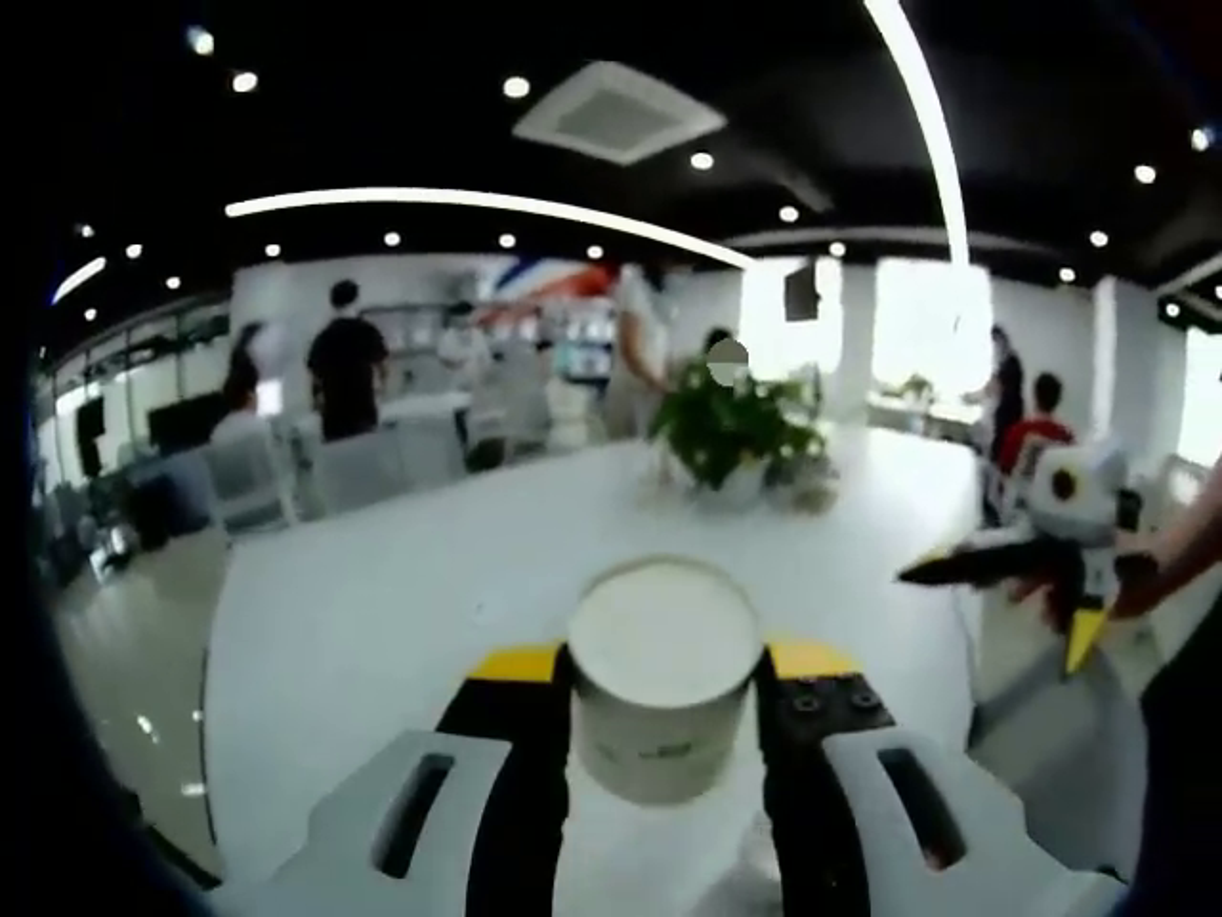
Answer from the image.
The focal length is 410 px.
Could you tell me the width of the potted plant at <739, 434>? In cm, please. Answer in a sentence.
The potted plant at <739, 434> is roughly 33.1 centimeters across.
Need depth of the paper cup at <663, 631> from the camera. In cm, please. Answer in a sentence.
Along the camera's viewing axis, the paper cup at <663, 631> is 9.8 centimeters out.
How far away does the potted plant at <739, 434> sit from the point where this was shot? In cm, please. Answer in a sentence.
In this image, the depth of the potted plant at <739, 434> is roughly 81.1 centimeters.
